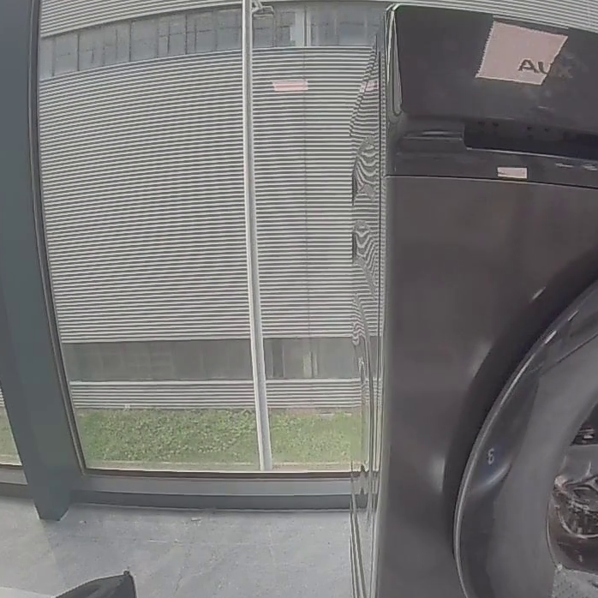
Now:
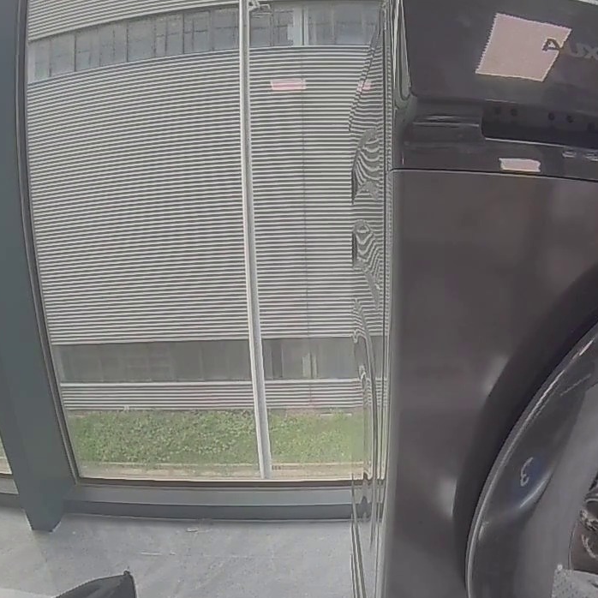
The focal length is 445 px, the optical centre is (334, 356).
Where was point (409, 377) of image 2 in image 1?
[401, 362]
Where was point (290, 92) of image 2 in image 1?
[293, 93]
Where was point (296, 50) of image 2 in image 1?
[299, 51]
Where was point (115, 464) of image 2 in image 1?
[117, 461]
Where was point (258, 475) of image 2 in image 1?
[259, 470]
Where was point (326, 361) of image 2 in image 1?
[326, 360]
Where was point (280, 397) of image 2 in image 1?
[281, 396]
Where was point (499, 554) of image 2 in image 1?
[485, 525]
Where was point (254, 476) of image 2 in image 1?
[256, 470]
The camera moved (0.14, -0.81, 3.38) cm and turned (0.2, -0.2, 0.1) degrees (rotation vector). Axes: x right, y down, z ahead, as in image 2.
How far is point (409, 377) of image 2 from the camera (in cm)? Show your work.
Same point in image 1: (401, 362)
Lens distortion: small
With the camera's turn undone = (401, 362) rotated by (-0.2, 0.2, -0.1) degrees = (403, 363)
Disparity in y = 363 - 377 = -14 px
Pixels from centre = 363 - 356 = 7 px
Depth = (focal length × move down - pixels from centre × move ahead) / disparity = (445 × (-0.81) - 7 × 3.38) / (-14) = (-360.45 - 23.66) / (-14) = -384.11 / (-14) = 27.4 cm
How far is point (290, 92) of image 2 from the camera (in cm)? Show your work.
Same point in image 1: (293, 93)
Lens distortion: too large to triangulate
Depth by eye ≈ 79.9 cm
